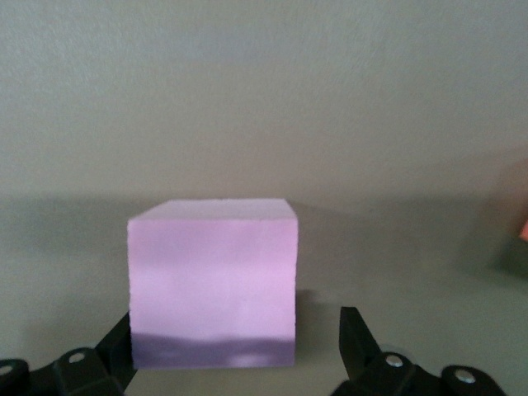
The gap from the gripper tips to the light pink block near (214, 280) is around 0.058 metres.
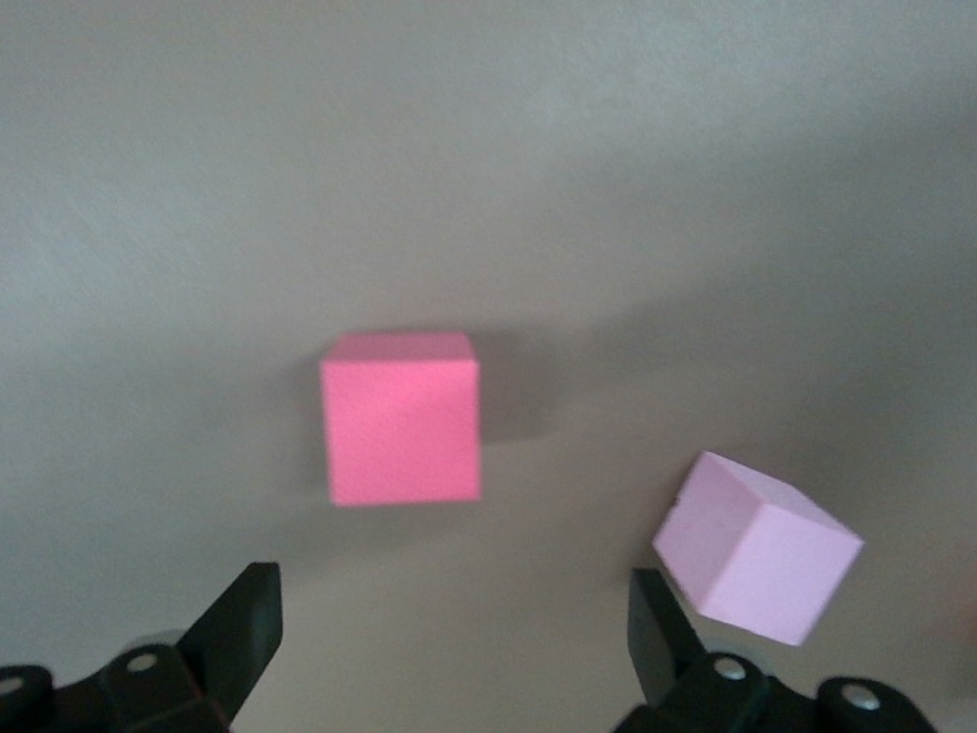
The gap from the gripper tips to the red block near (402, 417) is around 0.085 metres.
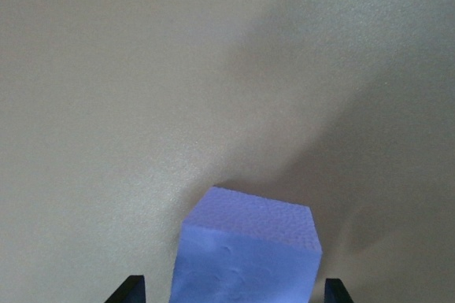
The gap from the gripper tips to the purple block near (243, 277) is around 0.045 metres.
